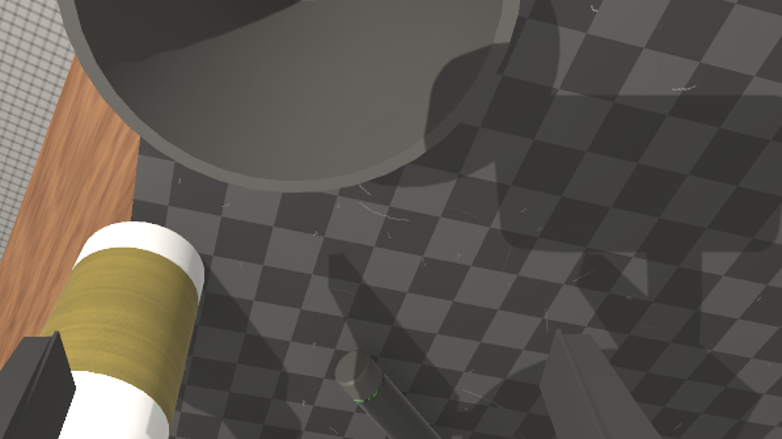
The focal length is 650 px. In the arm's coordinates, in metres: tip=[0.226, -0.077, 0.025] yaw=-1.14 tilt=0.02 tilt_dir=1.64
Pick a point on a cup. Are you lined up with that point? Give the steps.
Cup: pixel (288, 4)
Going straight down, the gripper lands at: (317, 68)
Error right in the picture ≈ -0.009 m
Error up in the picture ≈ 0.024 m
Picture right, in the arm's axes = (cos(yaw), sin(yaw)) = (cos(-1.14), sin(-1.14)) = (0.418, -0.909)
Picture up, in the arm's axes = (-sin(yaw), cos(yaw)) = (0.909, 0.418)
Move = error right × picture right + error up × picture up = -0.009 × (0.418, -0.909) + 0.024 × (0.909, 0.418) = (0.018, 0.018) m
New position = tip + move = (0.226, -0.077) + (0.018, 0.018) = (0.244, -0.059) m
Length of the move = √(0.018² + 0.018²) = 0.025 m
Lined up (within 0.02 m)? 0.025 ≥ 0.02, so no
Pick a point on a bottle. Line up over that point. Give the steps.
Bottle: pixel (123, 351)
Going straight down, the gripper lands at: (317, 68)
Error right in the picture ≈ -0.057 m
Error up in the picture ≈ -0.066 m
Picture right, in the arm's axes = (cos(yaw), sin(yaw)) = (cos(-1.14), sin(-1.14)) = (0.418, -0.909)
Picture up, in the arm's axes = (-sin(yaw), cos(yaw)) = (0.909, 0.418)
Move = error right × picture right + error up × picture up = -0.057 × (0.418, -0.909) + (-0.066) × (0.909, 0.418) = (-0.084, 0.024) m
New position = tip + move = (0.226, -0.077) + (-0.084, 0.024) = (0.142, -0.053) m
Length of the move = √((-0.084)² + 0.024²) = 0.087 m
Already lined up (within 0.02 m)? 0.087 ≥ 0.02, so no
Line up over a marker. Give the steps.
Marker: pixel (398, 418)
Going straight down, the gripper lands at: (317, 68)
Error right in the picture ≈ 0.037 m
Error up in the picture ≈ -0.159 m
Picture right, in the arm's axes = (cos(yaw), sin(yaw)) = (cos(-1.14), sin(-1.14)) = (0.418, -0.909)
Picture up, in the arm's axes = (-sin(yaw), cos(yaw)) = (0.909, 0.418)
Move = error right × picture right + error up × picture up = 0.037 × (0.418, -0.909) + (-0.159) × (0.909, 0.418) = (-0.129, -0.100) m
New position = tip + move = (0.226, -0.077) + (-0.129, -0.100) = (0.097, -0.177) m
Length of the move = √((-0.129)² + (-0.100)²) = 0.163 m
Already lined up (within 0.02 m)? 0.163 ≥ 0.02, so no
